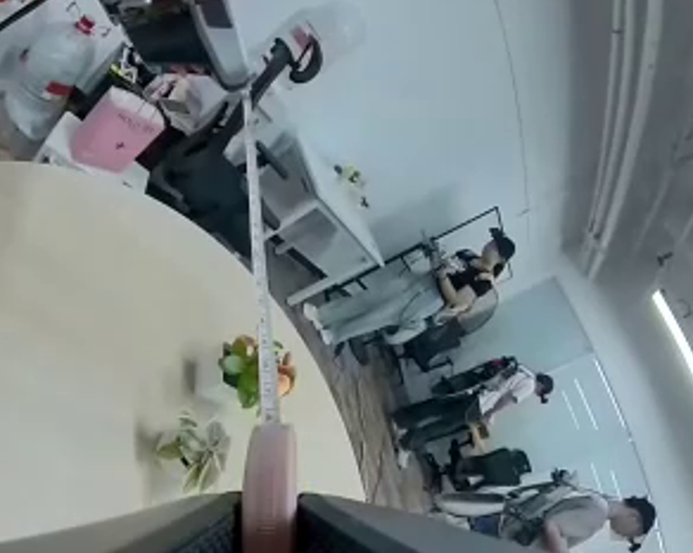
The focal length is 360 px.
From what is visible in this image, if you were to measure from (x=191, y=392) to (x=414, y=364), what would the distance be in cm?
433.0

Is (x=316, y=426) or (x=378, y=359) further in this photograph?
(x=378, y=359)

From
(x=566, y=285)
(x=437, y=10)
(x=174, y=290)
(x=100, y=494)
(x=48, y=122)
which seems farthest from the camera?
(x=566, y=285)

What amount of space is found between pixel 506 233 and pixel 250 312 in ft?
12.083

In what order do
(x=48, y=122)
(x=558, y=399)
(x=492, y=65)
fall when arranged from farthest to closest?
(x=558, y=399)
(x=492, y=65)
(x=48, y=122)

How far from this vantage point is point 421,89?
7.067ft

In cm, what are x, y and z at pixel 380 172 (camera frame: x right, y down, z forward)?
(25.5, -75.1, 258.8)

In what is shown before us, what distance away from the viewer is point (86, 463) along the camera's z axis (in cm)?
26.3

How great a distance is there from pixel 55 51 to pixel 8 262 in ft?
4.575

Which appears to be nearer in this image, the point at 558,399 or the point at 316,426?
the point at 316,426

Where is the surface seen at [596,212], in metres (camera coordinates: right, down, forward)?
(2.431, -0.654, 3.240)

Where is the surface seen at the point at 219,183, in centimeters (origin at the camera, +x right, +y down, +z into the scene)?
(-49.4, -37.9, 135.7)

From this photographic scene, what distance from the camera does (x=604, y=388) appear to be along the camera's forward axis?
12.358 ft

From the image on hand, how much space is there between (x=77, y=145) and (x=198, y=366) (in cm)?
108.7

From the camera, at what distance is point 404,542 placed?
0.217ft

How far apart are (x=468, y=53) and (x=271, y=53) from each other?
139.6cm

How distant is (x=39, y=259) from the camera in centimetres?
32.0

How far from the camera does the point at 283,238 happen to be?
9.703 ft

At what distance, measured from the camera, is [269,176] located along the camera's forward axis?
206.4 cm

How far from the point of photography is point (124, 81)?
1.124 meters

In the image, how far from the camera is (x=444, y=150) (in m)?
2.635

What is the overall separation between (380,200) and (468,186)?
0.811m

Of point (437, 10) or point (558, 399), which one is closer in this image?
point (437, 10)
